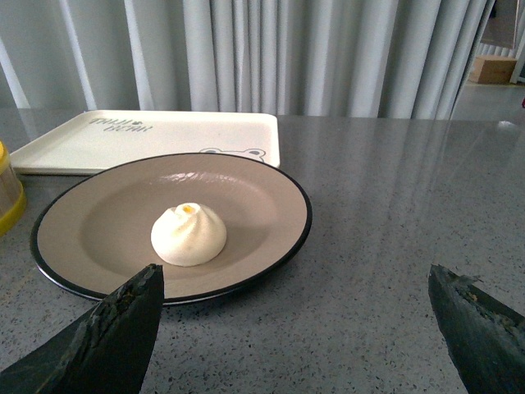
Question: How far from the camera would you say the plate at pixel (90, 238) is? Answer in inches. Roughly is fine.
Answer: about 10 inches

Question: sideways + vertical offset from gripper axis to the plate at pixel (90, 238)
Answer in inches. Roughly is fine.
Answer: 6 inches left and 4 inches down

